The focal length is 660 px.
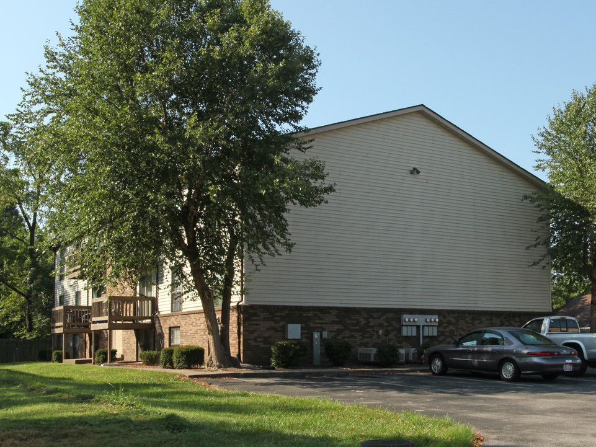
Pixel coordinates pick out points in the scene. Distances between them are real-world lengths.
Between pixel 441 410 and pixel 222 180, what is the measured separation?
1032 centimetres

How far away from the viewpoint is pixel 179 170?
19.1 metres

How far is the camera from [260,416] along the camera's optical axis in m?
10.3

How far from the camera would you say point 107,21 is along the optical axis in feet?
64.1

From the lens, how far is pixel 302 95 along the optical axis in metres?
21.1

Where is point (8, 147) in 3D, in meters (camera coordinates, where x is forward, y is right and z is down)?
(46.04, -20.08, -5.30)

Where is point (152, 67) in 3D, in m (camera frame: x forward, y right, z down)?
(18.95, -4.15, -4.46)

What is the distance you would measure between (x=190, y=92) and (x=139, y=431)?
12.7m

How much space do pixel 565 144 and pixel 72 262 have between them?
21528 mm

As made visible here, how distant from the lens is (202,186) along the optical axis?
20103mm

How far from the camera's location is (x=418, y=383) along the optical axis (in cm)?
1771

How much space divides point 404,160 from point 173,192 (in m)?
11.7

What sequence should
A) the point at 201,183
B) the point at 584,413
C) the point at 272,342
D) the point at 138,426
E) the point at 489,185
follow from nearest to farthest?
the point at 138,426 < the point at 584,413 < the point at 201,183 < the point at 272,342 < the point at 489,185

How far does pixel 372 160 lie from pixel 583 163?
30.9 ft

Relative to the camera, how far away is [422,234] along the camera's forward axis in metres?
27.8

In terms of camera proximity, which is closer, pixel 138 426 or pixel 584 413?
pixel 138 426

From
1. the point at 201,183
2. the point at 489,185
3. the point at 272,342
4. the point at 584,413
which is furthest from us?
the point at 489,185

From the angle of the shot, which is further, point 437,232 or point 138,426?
point 437,232

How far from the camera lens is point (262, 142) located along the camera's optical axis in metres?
20.4

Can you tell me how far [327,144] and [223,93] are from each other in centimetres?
738

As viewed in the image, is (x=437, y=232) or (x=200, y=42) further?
(x=437, y=232)

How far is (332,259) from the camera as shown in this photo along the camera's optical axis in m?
25.7

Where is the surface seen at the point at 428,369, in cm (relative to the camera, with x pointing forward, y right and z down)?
(2339, 463, 516)
